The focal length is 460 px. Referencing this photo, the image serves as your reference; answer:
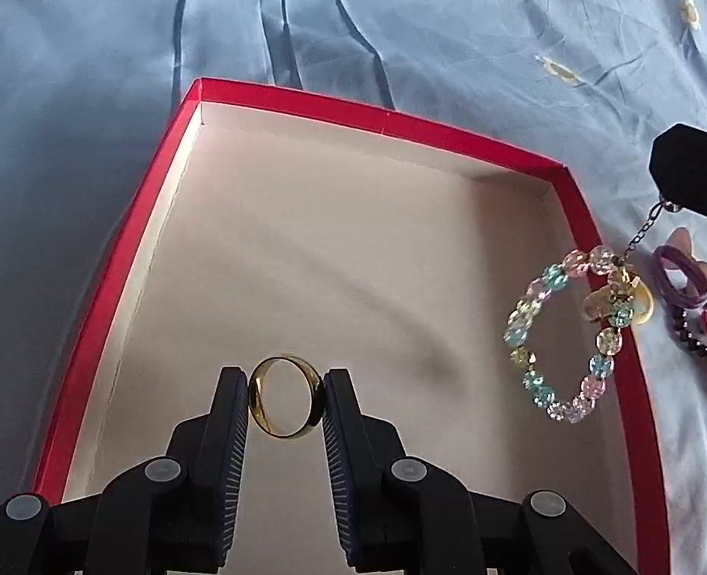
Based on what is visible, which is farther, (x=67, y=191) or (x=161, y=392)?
(x=67, y=191)

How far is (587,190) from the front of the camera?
0.277m

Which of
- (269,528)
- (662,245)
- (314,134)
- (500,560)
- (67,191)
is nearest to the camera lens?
(500,560)

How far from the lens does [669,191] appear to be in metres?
0.089

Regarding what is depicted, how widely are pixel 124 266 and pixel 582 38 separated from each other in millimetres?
479

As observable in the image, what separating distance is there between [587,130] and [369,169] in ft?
0.600

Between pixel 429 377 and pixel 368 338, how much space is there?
0.092 feet

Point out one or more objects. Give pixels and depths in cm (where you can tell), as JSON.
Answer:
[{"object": "gold ring", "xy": [286, 398]}, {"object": "pastel bead bracelet", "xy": [567, 331]}, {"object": "red box", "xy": [384, 124], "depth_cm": 22.6}]

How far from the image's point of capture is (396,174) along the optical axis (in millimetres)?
234

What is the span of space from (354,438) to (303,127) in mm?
173

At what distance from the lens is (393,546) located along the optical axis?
0.228 feet

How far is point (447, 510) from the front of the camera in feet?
0.233

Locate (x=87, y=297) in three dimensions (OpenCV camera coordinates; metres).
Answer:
(-0.103, 0.005, 0.158)

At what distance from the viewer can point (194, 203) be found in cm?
18.8

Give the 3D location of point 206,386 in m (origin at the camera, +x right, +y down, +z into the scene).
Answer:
(-0.049, 0.034, 0.147)

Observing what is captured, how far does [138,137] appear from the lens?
22.5 centimetres

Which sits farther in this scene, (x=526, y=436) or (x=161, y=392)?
(x=526, y=436)

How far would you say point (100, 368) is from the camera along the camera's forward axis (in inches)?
5.07
